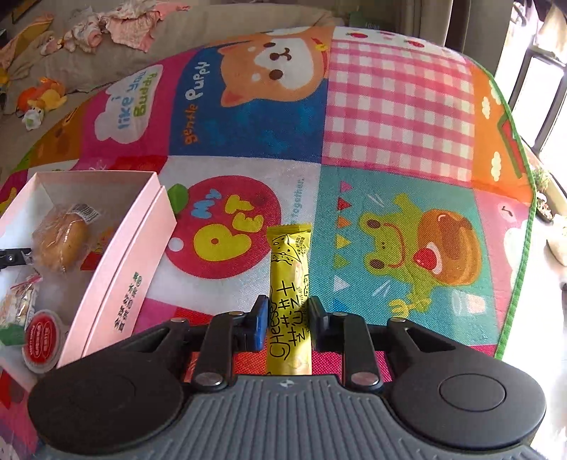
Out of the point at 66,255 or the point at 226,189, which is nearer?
the point at 66,255

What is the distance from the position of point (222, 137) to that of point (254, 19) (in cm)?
71.6

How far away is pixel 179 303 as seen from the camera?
0.647 ft

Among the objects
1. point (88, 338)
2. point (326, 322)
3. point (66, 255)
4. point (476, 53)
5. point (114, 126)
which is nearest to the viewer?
point (326, 322)

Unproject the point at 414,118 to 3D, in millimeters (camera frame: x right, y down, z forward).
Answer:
(150, -143, 265)

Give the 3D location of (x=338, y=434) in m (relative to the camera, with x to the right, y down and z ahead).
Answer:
(0.009, 0.037, 0.039)

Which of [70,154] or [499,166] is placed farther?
[70,154]

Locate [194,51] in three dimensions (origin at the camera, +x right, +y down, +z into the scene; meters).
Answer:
(-0.142, -0.283, 0.308)

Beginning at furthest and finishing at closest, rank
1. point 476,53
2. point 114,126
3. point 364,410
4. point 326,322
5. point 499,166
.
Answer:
point 476,53
point 114,126
point 499,166
point 326,322
point 364,410

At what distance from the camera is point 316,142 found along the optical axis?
0.289 meters

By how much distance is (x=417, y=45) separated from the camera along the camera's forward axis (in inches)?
10.38

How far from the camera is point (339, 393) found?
2.02 inches

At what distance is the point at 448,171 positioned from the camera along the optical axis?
277 mm

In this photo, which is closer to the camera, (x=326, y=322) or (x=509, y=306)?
(x=326, y=322)

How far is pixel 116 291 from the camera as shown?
154 mm

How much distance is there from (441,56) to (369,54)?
10.9cm

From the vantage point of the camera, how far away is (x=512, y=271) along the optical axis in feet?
0.709

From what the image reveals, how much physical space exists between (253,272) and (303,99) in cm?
20.4

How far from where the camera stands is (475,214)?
257 millimetres

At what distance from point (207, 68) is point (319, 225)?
256mm

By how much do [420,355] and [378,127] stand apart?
274 millimetres

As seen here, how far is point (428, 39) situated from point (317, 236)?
62.0 centimetres

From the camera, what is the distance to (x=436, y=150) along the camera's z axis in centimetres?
27.2
